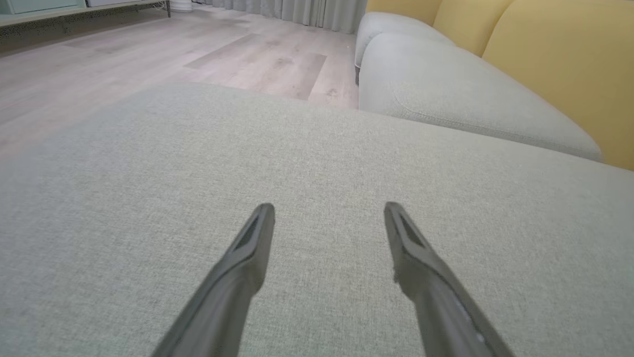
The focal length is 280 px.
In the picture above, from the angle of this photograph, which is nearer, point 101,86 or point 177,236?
point 177,236

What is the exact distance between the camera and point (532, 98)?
2.561ft

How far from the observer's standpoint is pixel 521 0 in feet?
4.087

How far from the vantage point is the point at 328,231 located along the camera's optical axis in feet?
0.720

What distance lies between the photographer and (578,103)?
77.9 cm

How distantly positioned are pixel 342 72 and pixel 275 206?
1919 mm

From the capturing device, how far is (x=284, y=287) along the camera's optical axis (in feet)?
0.597

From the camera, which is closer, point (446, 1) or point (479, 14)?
point (479, 14)

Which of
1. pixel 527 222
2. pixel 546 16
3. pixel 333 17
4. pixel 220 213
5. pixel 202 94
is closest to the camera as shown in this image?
pixel 220 213

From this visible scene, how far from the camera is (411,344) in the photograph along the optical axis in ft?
0.536

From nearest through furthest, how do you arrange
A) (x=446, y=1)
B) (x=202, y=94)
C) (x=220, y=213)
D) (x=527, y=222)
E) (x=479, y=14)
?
1. (x=220, y=213)
2. (x=527, y=222)
3. (x=202, y=94)
4. (x=479, y=14)
5. (x=446, y=1)

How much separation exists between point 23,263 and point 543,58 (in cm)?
139.9

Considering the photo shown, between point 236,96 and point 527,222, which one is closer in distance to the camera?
point 527,222

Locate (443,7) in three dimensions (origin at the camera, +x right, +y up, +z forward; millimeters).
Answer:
(1045, 1414, 2253)

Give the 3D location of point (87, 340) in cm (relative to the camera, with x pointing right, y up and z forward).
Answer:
(-12.7, -8.9, 14.8)

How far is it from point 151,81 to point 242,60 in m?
0.636

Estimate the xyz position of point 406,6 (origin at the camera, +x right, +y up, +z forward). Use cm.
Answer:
(78.6, 151.4, 242.8)

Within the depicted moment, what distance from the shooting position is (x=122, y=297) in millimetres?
167

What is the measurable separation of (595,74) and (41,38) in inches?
104.37

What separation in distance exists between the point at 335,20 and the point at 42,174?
368.6 cm

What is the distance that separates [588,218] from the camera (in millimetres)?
275

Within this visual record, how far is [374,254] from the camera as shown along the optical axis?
8.20 inches

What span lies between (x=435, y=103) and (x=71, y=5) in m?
2.158
